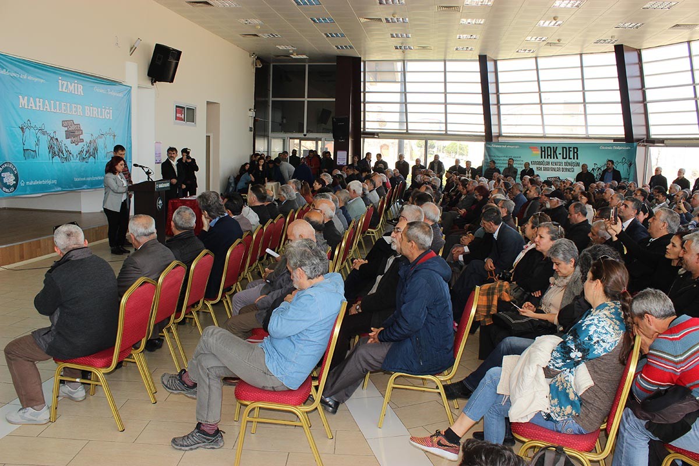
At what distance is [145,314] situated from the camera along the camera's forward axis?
10.4 feet

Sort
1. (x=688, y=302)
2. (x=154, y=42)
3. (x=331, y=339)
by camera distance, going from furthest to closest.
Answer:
(x=154, y=42)
(x=688, y=302)
(x=331, y=339)

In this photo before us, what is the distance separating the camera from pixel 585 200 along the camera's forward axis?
8039 millimetres

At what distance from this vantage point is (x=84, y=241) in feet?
10.3

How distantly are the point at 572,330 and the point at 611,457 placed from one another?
42.6 inches

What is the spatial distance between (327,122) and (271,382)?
16797mm

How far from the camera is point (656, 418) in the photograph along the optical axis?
227 centimetres

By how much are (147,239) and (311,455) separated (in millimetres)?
1881

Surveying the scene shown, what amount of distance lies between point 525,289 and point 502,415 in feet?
5.21

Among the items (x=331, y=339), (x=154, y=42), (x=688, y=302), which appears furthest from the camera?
(x=154, y=42)

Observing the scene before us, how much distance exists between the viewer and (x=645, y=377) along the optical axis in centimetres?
233

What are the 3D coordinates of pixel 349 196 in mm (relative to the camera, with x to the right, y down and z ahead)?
(4, -539, 8039)

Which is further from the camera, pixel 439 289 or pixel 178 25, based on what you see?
pixel 178 25

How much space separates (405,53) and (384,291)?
1482 cm

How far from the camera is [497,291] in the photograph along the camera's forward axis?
3.97 m

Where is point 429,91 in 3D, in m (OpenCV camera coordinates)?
(2.76, -4.89, 18.72)

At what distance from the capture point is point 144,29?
1114cm

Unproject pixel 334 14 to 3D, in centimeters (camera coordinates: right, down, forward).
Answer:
(-33, -489, 1216)

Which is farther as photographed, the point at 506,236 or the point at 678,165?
the point at 678,165

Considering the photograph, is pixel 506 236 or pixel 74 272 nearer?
pixel 74 272

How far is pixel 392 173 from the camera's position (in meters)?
14.2

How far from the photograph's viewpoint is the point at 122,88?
33.5 ft

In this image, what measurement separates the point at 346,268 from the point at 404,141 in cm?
1375
